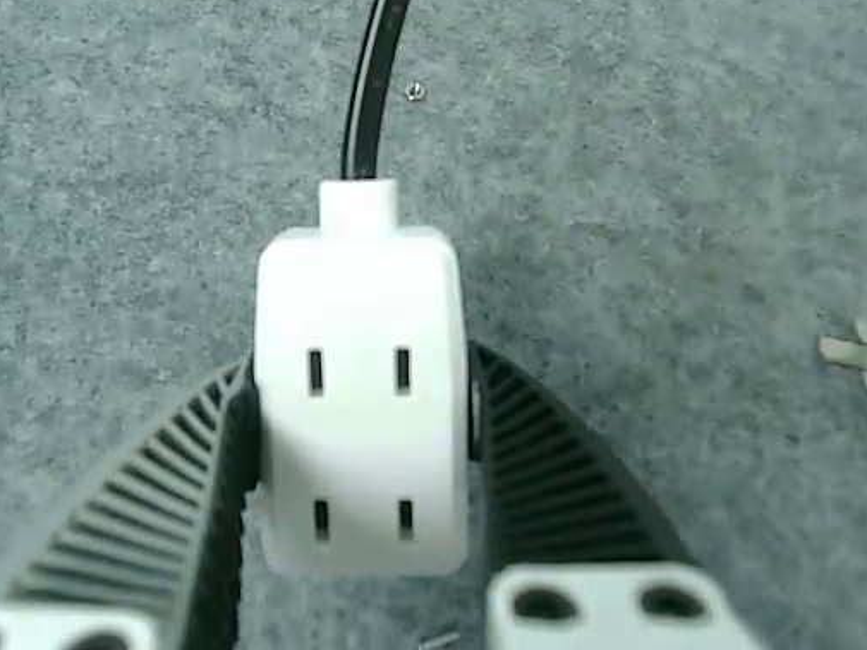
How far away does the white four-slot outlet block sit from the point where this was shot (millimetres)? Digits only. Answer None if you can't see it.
108
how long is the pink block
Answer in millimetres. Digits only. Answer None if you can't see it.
None
